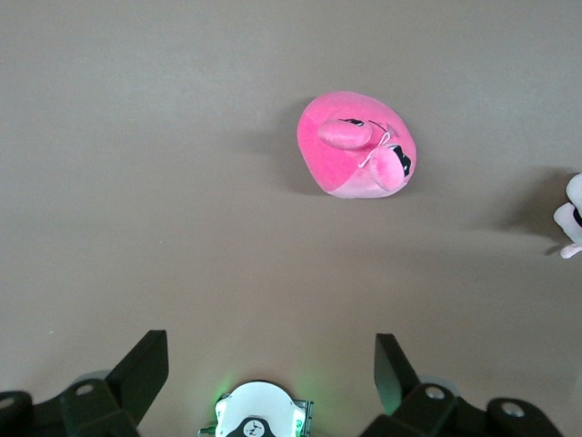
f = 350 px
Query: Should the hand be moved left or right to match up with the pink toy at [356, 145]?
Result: Right
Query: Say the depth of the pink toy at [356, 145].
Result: 40.0 cm
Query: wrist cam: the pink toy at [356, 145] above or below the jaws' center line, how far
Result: Up by 12.8 cm
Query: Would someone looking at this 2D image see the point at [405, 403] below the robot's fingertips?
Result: Yes
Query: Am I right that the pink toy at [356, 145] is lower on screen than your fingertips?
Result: No
